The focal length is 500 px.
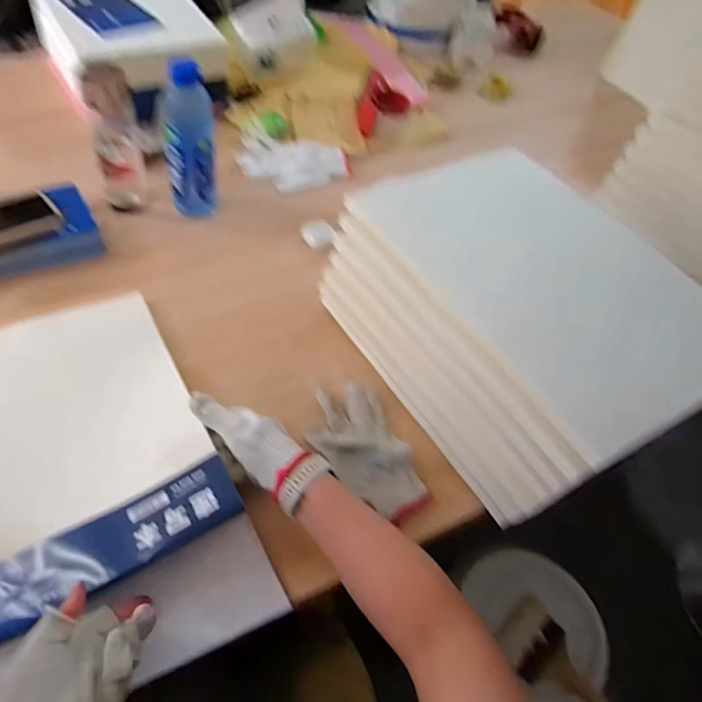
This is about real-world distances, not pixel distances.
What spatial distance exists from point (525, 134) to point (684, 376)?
29.46 inches

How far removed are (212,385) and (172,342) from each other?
80mm

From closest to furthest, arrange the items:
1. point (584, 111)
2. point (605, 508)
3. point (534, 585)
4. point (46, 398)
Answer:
point (46, 398), point (534, 585), point (584, 111), point (605, 508)

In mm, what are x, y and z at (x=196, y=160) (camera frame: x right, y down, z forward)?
(-226, -268, 722)

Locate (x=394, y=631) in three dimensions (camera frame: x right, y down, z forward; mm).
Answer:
(34, 229, 385)

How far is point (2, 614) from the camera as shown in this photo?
0.368 meters

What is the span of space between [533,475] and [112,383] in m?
0.449

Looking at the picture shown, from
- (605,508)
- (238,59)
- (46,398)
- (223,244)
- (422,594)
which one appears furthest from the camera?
(605,508)

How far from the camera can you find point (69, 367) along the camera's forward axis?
0.535 m

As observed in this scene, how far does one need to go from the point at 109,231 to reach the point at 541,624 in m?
0.914

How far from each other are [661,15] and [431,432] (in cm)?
112.4

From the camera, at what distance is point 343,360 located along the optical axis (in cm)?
62.3

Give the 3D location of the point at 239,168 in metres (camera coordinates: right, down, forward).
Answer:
(-0.196, -0.303, 0.864)

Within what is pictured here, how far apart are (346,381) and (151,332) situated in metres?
0.246

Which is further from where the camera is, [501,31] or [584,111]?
[501,31]

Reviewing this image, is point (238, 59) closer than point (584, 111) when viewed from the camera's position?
Yes

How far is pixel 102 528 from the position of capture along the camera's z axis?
1.381ft

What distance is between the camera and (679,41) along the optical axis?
45.75 inches

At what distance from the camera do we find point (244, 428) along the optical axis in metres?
0.462

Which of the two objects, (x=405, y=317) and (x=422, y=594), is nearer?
(x=422, y=594)

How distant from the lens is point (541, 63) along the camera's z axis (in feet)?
4.606

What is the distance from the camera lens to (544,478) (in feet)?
1.539

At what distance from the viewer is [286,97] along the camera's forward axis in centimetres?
100.2
